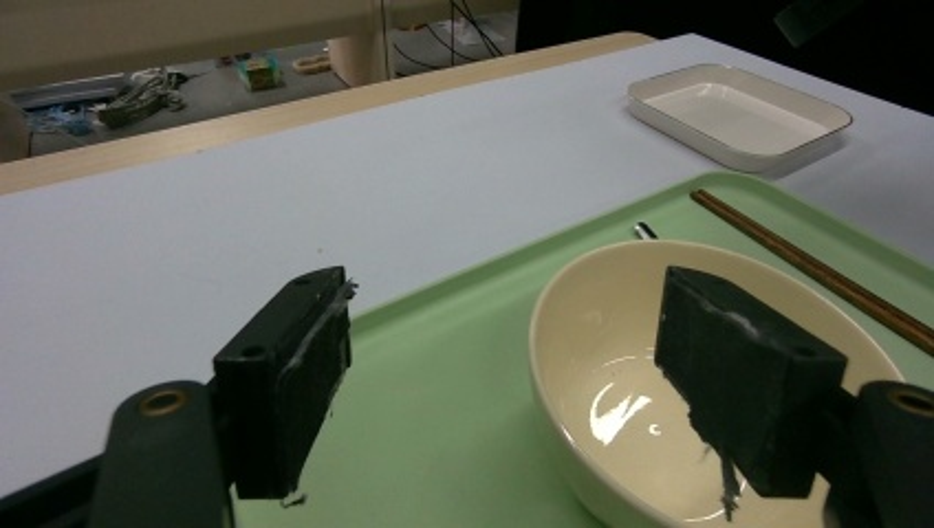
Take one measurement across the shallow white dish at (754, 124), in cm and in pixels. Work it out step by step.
Real size ≈ 16.8 cm
Opposite edges: (637, 81), (823, 151)
Apparent size = √((823 − 637)² + (151 − 81)²) = 199 px
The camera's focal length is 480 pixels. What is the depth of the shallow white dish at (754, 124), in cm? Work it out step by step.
Depth = focal length × real size / apparent size = 480 × 16.8 / 199 = 40.5 cm
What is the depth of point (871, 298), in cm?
26.8
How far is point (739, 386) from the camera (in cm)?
7.7
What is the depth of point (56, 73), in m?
1.31
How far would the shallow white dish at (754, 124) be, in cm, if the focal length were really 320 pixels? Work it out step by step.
Depth = focal length × real size / apparent size = 320 × 16.8 / 199 = 27.0 cm
